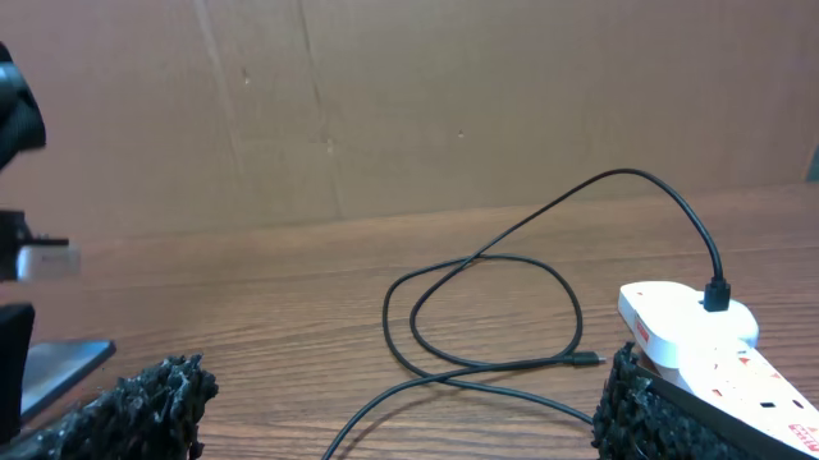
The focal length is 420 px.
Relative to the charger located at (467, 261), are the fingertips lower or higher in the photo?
lower
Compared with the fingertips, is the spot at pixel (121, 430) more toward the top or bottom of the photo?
bottom
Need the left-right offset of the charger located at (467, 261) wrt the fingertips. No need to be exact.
7 centimetres right
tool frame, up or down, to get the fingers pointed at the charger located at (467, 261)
down
